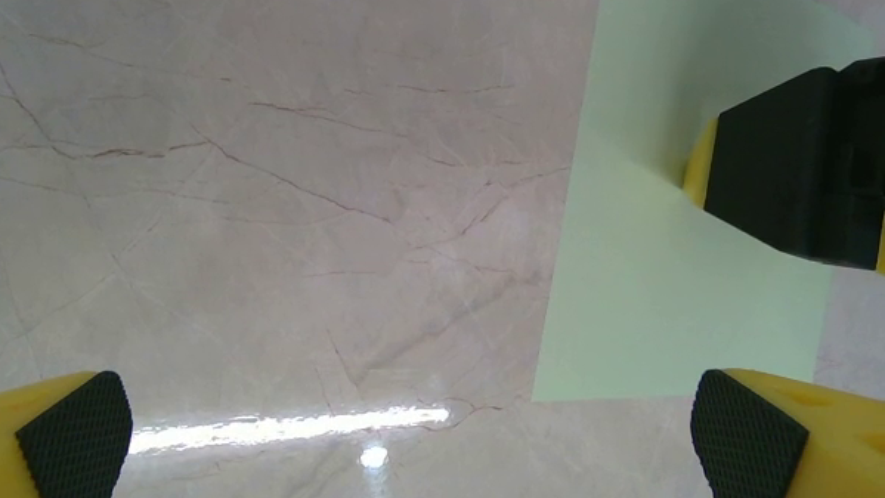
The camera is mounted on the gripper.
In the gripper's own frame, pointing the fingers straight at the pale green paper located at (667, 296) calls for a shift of 111 mm to the right and 79 mm down.
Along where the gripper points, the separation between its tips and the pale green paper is 130 mm.
